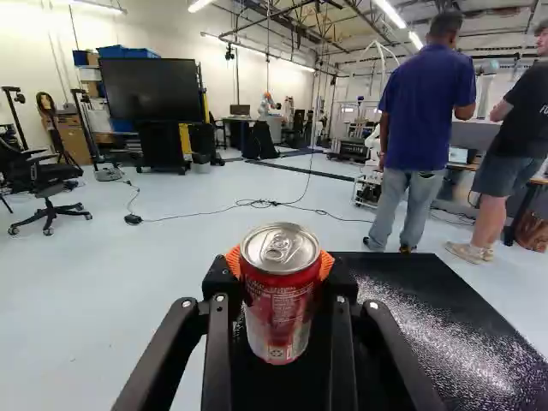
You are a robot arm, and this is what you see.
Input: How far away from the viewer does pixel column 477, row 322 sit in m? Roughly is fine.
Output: 0.3 m
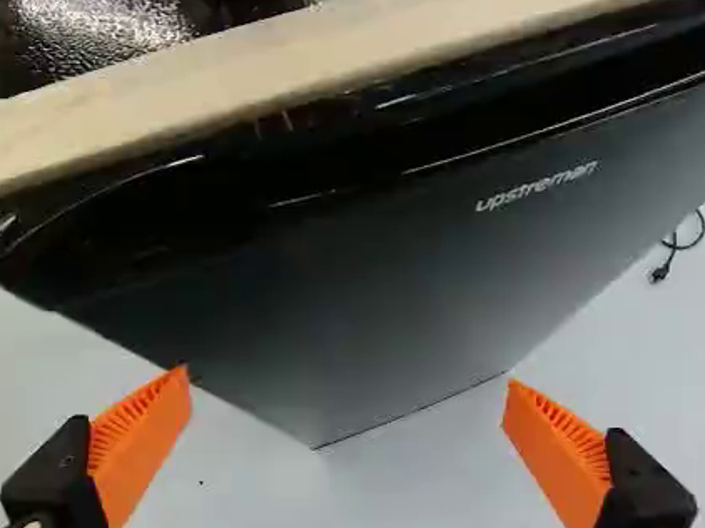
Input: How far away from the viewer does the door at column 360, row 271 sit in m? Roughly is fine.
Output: 0.2 m
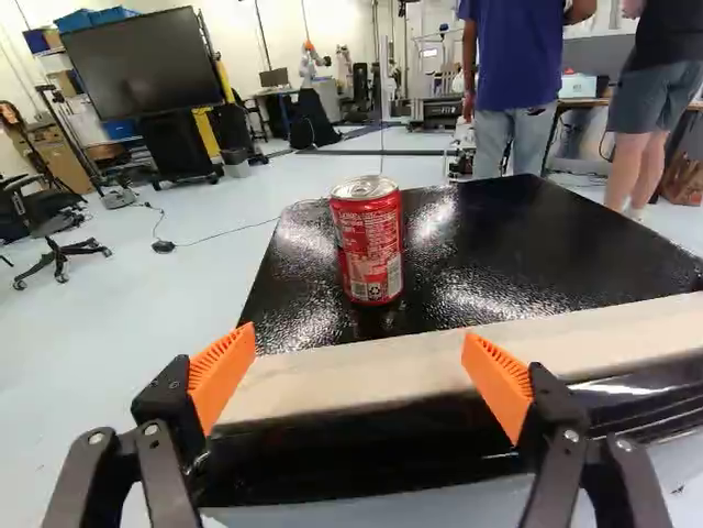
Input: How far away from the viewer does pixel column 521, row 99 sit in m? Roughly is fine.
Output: 1.4 m
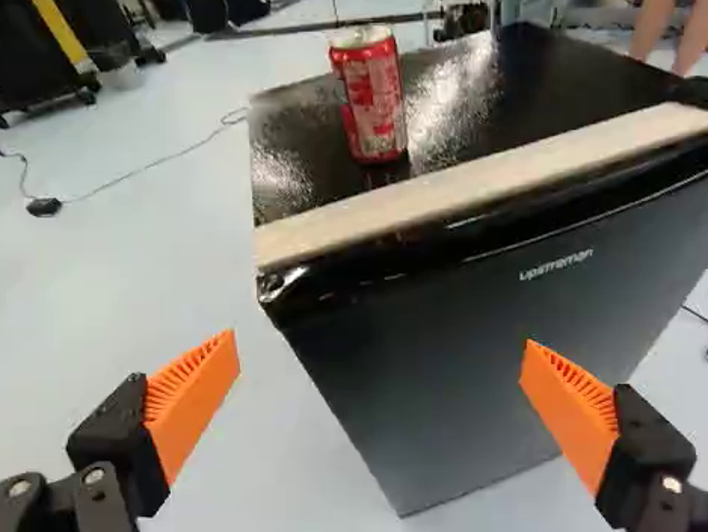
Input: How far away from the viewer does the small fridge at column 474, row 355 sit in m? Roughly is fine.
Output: 0.4 m
